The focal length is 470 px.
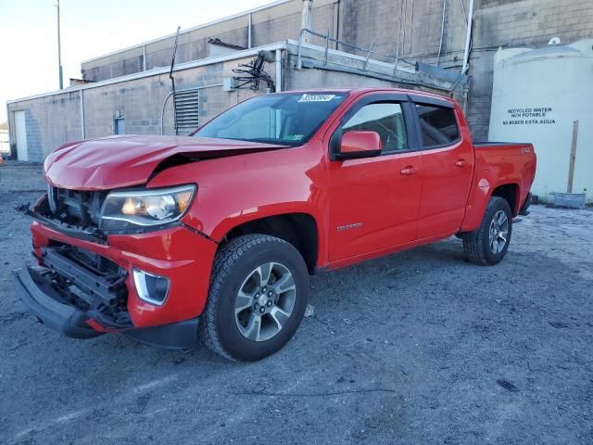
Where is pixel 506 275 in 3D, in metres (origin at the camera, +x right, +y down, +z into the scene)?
(2.29, 0.58, 5.15)

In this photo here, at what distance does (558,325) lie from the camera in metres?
3.82

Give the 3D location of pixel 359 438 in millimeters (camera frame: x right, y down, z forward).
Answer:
(317, 1080, 2359)

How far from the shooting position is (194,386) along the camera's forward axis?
9.28 feet

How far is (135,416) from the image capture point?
2518 millimetres

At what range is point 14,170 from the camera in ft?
60.3

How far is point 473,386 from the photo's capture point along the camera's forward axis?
2.87m

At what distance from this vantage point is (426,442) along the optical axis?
233cm

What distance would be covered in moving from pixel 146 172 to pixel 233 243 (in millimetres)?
679

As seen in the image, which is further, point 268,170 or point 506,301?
point 506,301

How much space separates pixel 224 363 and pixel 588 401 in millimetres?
2180

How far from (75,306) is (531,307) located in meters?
3.69

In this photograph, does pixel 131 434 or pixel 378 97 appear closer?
pixel 131 434

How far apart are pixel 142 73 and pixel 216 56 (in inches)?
137

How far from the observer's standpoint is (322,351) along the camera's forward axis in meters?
3.28

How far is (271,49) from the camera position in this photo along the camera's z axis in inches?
383

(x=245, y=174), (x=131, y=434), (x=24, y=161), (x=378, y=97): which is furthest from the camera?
(x=24, y=161)

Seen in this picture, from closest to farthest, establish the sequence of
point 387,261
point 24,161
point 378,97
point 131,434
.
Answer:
point 131,434, point 378,97, point 387,261, point 24,161

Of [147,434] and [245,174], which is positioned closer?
[147,434]

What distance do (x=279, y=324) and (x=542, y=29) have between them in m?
13.6

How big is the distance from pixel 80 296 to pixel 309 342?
1.57m

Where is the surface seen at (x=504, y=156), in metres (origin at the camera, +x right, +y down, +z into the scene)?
(2.33, -0.74, 5.29)

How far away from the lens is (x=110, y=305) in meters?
2.58
